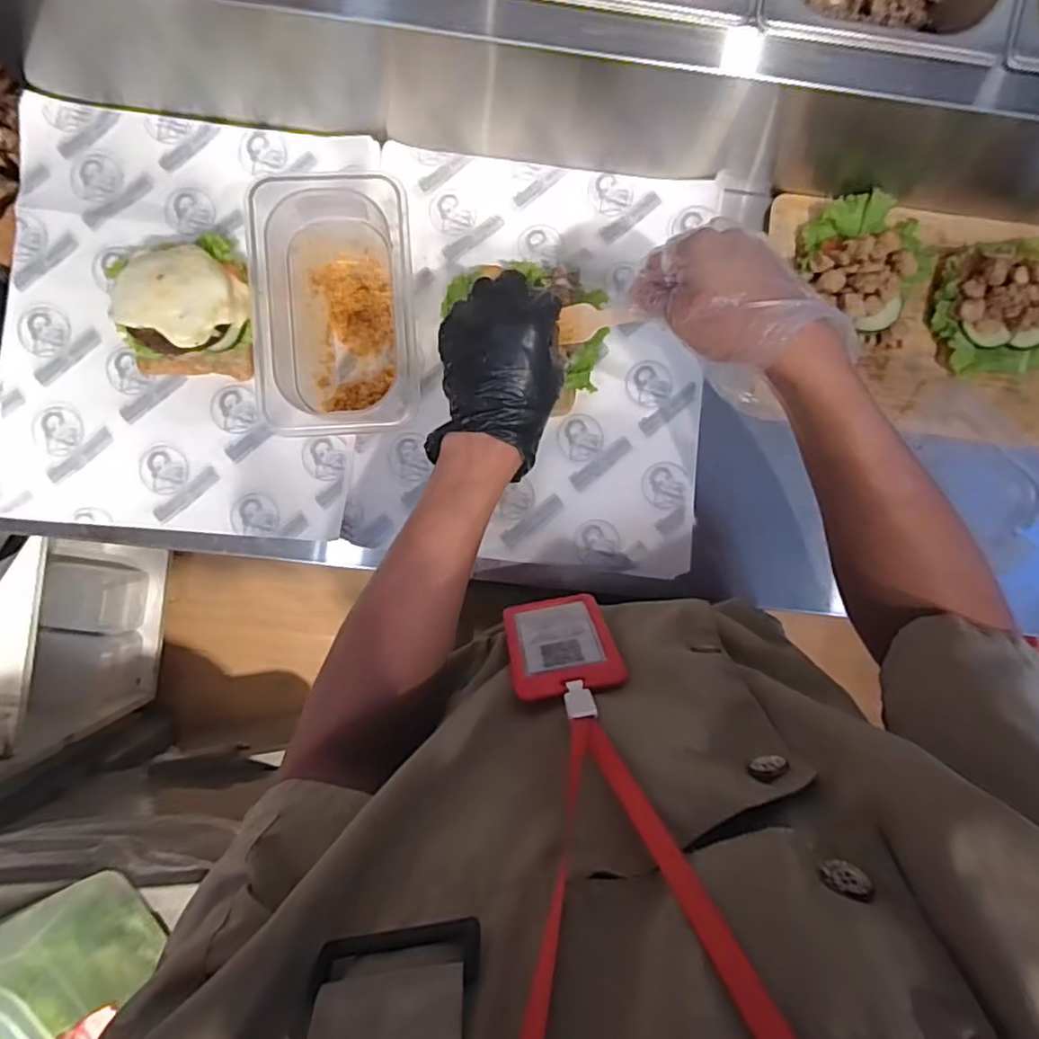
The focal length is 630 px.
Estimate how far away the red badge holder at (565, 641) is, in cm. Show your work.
Edge pixels: (511, 680), (623, 660)
Real size ≈ 7.7 cm
Size in pixels = √((623 − 511)² + (680 − 660)²) = 114 px
Depth = focal length × real size ÷ size in pixels = 630 × 7.7 ÷ 114 = 42.6 cm
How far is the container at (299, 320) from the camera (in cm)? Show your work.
Edge pixels: (326, 174), (339, 435)
Real size ≈ 20.2 cm
Size in pixels = √((339 − 326)² + (435 − 174)²) = 261 px
Depth = focal length × real size ÷ size in pixels = 630 × 20.2 ÷ 261 = 48.8 cm
